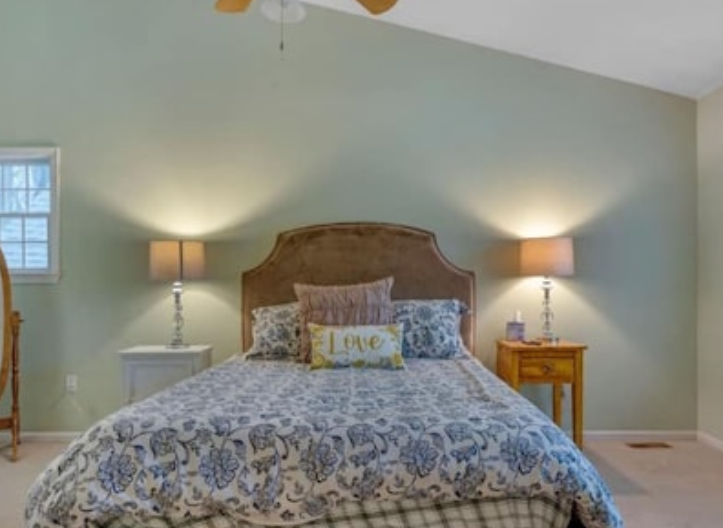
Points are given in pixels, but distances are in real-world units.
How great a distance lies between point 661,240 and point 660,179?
42 cm

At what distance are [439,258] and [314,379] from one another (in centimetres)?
176

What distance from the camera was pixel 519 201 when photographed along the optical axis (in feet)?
14.4

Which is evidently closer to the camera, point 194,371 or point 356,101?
point 194,371

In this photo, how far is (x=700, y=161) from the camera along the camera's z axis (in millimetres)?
4423

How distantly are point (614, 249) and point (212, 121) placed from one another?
9.87 ft

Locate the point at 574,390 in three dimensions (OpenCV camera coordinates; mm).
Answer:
(1353, 820, 3892)

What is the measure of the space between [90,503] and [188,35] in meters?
3.63

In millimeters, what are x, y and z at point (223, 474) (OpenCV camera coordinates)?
(-402, 613, 1654)

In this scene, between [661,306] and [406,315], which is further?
[661,306]

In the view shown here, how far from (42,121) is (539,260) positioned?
11.9 feet

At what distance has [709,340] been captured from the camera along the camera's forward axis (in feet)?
14.0

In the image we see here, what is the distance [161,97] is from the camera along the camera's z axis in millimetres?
4302

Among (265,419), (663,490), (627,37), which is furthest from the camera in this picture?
(627,37)

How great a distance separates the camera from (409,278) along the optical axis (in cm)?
415

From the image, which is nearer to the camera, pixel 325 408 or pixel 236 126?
pixel 325 408

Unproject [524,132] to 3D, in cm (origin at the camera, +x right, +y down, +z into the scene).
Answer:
(114, -92, 442)

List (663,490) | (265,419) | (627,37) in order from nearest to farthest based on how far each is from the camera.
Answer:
(265,419), (663,490), (627,37)

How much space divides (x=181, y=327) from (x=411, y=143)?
2.11m

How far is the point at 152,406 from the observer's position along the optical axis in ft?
6.50

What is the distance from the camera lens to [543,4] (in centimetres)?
370

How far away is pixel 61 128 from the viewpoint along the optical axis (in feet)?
13.9

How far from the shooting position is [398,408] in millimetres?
1988
